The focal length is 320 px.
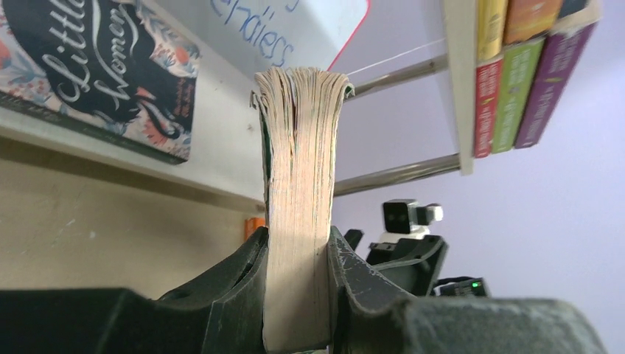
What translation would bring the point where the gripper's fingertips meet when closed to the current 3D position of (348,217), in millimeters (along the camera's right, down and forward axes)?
(94, 77, 720)

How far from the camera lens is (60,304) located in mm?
32

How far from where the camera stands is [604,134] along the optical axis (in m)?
0.66

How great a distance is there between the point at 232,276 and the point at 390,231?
0.35m

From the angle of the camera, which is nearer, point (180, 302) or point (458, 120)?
point (180, 302)

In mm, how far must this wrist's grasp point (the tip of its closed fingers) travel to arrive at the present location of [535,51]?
184

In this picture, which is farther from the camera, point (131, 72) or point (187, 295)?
point (131, 72)

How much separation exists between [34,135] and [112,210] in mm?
120

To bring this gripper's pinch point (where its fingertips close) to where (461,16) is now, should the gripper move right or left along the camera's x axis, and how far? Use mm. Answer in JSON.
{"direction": "right", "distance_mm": 80}

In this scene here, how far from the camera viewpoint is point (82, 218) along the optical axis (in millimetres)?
293

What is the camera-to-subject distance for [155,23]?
11.73 inches

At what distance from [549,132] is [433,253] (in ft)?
1.93

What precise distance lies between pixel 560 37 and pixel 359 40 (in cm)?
69.3

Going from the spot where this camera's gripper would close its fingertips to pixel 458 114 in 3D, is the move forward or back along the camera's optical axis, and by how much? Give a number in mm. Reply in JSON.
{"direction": "forward", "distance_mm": 110}

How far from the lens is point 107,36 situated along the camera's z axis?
253mm

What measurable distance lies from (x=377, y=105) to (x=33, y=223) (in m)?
0.80

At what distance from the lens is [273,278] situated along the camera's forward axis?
114 mm

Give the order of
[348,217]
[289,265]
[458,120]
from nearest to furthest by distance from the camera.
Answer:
[289,265] < [458,120] < [348,217]

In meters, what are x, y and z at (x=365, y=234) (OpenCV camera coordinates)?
(0.128, 0.143, 0.838)

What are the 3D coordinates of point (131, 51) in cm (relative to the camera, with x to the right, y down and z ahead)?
(-16.1, -11.1, 27.2)

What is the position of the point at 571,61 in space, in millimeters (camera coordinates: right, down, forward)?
(165, -77, 203)

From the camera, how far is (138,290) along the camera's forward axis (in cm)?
32.7

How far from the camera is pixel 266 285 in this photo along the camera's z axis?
11.1 centimetres

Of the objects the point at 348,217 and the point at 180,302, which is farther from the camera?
the point at 348,217

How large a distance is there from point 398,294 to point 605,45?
93.1 centimetres

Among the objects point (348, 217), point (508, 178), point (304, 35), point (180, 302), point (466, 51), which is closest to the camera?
point (180, 302)

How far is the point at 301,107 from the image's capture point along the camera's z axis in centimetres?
12.2
